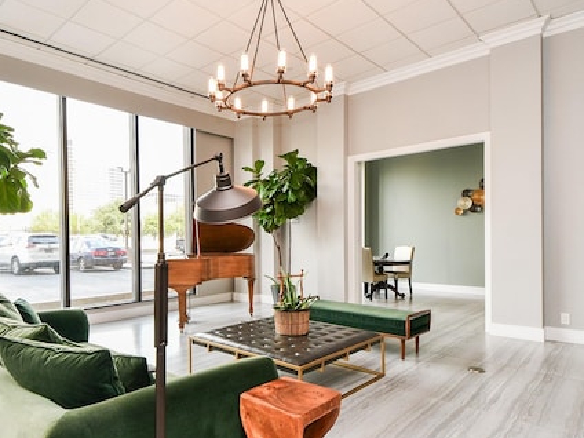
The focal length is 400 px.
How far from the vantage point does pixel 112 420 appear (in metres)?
1.07

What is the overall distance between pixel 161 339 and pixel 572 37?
5.39 m

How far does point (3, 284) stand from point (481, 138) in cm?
603

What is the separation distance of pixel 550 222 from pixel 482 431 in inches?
121

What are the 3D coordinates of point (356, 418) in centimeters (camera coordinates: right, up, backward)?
(40, -129, -258)

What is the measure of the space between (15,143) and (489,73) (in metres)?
5.17

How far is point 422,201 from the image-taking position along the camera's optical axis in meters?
8.92

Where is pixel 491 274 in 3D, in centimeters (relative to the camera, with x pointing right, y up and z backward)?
(229, -68, -499)

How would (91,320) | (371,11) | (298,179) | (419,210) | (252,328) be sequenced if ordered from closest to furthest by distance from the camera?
(252,328)
(371,11)
(91,320)
(298,179)
(419,210)

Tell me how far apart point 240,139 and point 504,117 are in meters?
4.09

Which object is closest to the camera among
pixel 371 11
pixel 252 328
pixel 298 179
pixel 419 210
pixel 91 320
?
pixel 252 328

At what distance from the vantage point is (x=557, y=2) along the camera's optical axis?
14.4ft

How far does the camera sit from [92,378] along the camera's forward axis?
1187 millimetres

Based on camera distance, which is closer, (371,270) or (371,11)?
(371,11)

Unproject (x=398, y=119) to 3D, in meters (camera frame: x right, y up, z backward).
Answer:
(1.42, 1.36, -5.84)

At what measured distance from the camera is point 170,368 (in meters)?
3.36

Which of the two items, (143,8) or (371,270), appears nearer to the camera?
(143,8)

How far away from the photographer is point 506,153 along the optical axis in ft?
16.3

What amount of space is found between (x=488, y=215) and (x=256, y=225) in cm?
358

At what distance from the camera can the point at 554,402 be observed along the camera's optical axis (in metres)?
2.95

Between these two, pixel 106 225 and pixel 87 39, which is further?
pixel 106 225

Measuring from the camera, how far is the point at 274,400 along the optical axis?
4.46 ft

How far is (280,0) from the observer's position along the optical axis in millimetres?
3867
